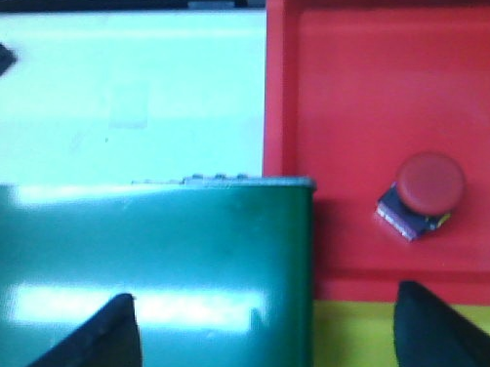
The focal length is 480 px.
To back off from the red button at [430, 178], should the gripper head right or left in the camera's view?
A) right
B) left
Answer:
B
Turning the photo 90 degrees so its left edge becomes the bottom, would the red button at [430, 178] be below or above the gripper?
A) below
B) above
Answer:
B
